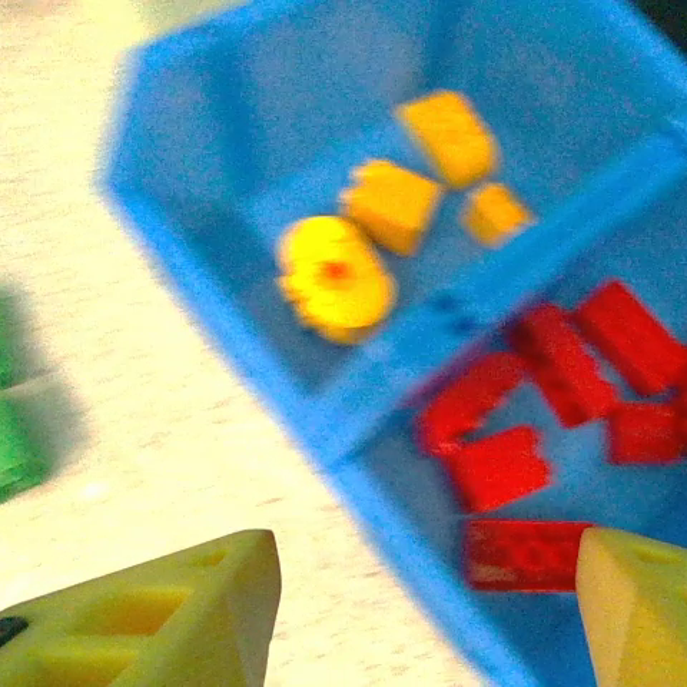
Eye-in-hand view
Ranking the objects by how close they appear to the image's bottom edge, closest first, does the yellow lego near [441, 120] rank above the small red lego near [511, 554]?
No
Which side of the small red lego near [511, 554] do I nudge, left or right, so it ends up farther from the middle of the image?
Left
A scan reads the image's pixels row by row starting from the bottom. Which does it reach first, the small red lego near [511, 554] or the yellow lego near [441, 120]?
The small red lego
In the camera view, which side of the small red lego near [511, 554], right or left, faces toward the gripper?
Left
